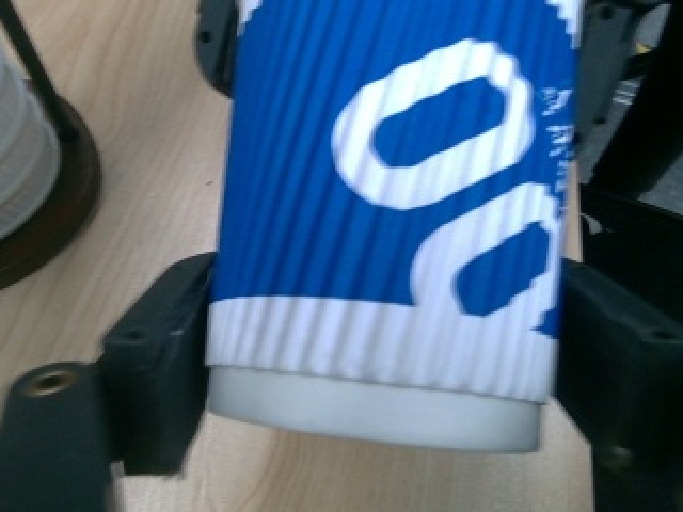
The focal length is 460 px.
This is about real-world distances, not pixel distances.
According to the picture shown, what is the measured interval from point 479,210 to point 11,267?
0.575 feet

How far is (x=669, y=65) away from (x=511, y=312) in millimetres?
406

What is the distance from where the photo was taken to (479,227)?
63 millimetres

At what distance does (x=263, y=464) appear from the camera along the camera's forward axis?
0.158 meters

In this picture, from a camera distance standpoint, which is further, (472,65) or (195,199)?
(195,199)

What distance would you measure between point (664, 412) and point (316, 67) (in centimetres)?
6.9

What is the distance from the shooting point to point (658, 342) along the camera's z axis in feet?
0.212

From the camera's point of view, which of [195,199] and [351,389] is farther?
[195,199]

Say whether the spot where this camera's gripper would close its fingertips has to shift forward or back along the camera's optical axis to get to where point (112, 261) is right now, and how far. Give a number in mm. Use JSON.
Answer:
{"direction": "forward", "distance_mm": 69}

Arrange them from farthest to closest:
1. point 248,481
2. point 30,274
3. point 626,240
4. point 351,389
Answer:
point 626,240, point 30,274, point 248,481, point 351,389

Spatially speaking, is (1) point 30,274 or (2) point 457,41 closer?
(2) point 457,41

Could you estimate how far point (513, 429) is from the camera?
6.4cm

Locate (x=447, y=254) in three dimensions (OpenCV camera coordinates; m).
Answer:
(0.014, 0.000, 0.062)

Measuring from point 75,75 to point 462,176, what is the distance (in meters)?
0.231

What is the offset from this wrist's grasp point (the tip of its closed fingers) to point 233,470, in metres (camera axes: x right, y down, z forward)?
(-0.043, 0.065, 0.042)

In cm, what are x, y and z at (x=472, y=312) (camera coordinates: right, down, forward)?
(1.7, 0.7, 6.2)

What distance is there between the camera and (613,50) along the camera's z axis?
0.334ft

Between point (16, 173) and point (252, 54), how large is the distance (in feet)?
0.440

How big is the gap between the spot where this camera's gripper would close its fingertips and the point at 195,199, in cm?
11.7

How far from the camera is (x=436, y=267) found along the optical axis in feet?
0.203

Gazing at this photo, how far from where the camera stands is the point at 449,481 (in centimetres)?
16.3

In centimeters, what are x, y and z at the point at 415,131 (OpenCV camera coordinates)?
(1.0, -1.7, 6.3)

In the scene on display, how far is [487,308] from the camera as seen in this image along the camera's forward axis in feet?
0.205

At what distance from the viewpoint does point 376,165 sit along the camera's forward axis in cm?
6.3

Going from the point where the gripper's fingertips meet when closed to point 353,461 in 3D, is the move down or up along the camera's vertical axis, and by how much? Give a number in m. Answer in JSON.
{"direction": "down", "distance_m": 0.065}

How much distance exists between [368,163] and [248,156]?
0.72 inches

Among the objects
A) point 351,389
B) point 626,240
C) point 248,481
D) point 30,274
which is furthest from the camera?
point 626,240
